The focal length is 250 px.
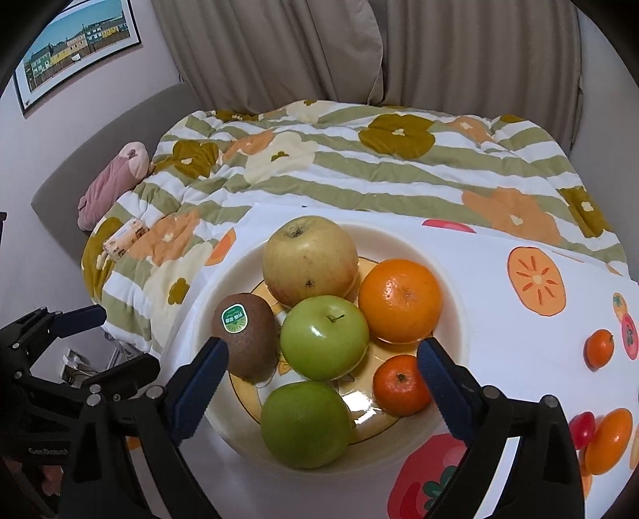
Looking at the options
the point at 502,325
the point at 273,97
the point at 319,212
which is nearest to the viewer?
the point at 502,325

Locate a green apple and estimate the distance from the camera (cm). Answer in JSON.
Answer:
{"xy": [324, 337], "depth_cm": 12.8}

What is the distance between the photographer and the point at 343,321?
5.23 inches

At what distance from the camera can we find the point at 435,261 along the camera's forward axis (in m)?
0.170

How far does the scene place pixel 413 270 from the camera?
0.148 metres

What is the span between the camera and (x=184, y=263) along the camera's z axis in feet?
1.777

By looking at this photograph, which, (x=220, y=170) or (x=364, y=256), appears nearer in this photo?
(x=364, y=256)

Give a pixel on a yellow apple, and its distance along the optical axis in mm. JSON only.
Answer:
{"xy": [310, 264], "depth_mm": 153}

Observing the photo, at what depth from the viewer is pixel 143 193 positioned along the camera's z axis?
26.13 inches

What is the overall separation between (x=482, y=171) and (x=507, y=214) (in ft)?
0.511

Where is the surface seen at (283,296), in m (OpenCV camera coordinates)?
(-0.025, 0.016, 0.165)

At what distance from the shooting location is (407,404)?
0.119 meters

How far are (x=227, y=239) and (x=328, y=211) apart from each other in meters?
0.125

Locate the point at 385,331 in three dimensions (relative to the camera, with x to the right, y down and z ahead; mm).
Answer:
(40, 36, 145)

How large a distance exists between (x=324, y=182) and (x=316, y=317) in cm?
55.6

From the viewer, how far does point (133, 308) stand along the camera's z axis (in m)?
0.512

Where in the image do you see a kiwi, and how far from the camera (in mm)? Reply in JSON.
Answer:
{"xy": [244, 334], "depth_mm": 153}

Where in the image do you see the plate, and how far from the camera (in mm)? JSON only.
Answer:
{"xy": [451, 296], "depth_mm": 151}

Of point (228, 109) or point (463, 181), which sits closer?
point (463, 181)

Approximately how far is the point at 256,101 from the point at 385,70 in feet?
2.394

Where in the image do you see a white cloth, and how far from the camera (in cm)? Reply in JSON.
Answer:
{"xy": [519, 352], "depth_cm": 14.3}

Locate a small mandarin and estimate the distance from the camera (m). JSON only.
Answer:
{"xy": [400, 384], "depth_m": 0.123}

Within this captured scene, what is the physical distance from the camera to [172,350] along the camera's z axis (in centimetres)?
19.3
